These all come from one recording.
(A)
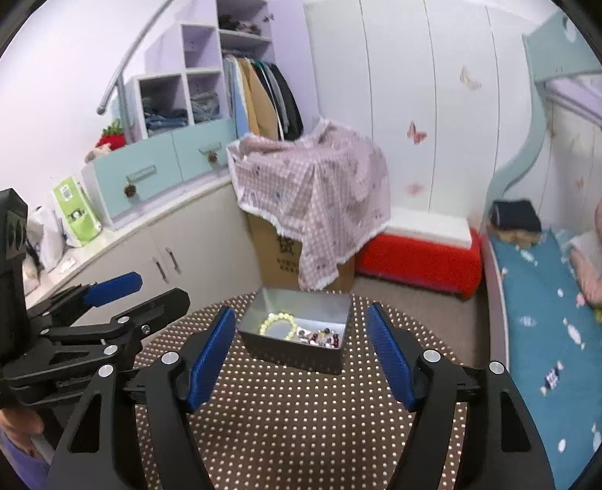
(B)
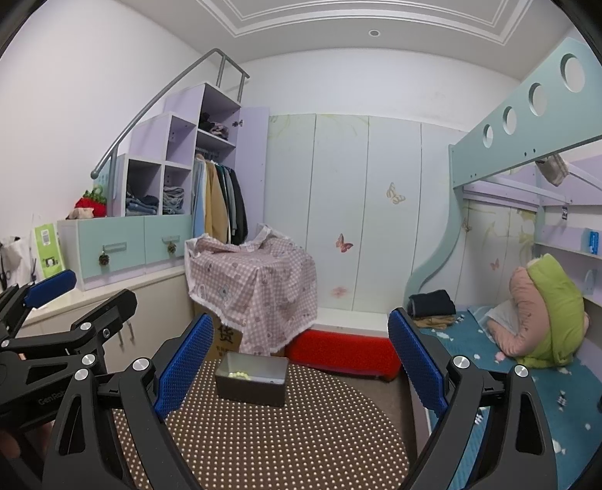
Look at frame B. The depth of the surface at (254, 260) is 121.1 cm.
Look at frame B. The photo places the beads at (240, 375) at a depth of 40.9 cm.
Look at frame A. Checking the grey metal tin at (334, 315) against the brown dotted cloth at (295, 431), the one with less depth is the brown dotted cloth.
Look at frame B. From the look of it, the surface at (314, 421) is 36.7 cm from the camera.
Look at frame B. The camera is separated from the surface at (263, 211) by 184.6 cm.
